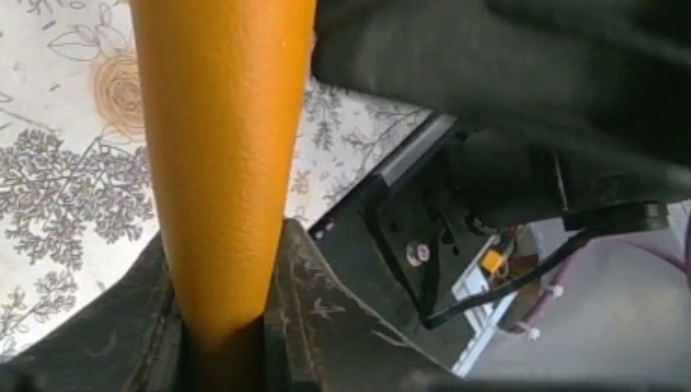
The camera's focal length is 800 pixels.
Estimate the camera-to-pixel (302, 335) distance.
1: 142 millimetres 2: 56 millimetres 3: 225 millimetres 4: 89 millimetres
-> 4
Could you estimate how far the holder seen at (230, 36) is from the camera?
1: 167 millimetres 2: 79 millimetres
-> 2
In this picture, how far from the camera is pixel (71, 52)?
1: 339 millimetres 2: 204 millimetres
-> 1
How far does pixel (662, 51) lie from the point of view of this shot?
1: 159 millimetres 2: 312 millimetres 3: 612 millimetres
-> 1
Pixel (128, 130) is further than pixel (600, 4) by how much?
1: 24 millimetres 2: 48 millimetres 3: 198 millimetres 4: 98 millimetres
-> 3
